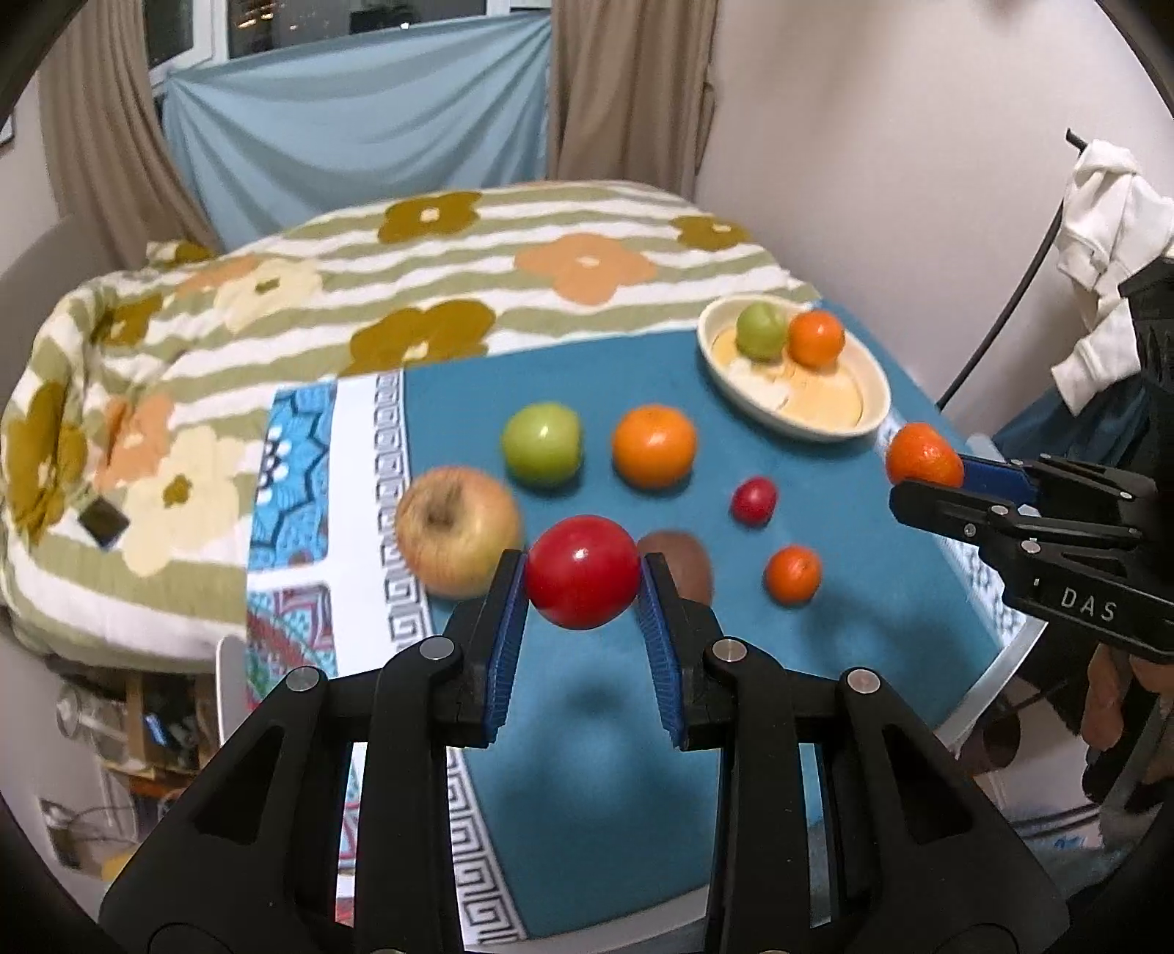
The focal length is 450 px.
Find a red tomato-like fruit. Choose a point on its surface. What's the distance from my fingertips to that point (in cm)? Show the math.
Where the fingertips would meet: at (583, 567), depth ≈ 13.1 cm
Red tomato-like fruit: at (582, 571), depth ≈ 10.3 cm
Forward = object depth - fingertip depth = 10.3 - 13.1 = -2.8 cm
Right of the fingertips ≈ 0.0 cm
Down from the fingertips ≈ -0.6 cm
Total distance = √(forward² + right² + down²) = √((-2.8)² + 0.0² + (-0.6)²) = 2.9 cm
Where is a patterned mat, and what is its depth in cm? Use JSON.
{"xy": [293, 456], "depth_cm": 30.2}
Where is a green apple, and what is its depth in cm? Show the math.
Location: (541, 442)
Edges: (542, 402), (542, 491)
Size in pixels = 491 - 402 = 89 px
Actual size ≈ 5.8 cm
Depth = focal length × actual size / size in pixels = 450 × 5.8 / 89 = 29.3 cm
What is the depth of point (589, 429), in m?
0.346
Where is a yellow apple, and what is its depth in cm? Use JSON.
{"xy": [456, 529], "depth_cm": 21.8}
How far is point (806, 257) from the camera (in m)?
1.054
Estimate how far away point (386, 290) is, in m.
0.790
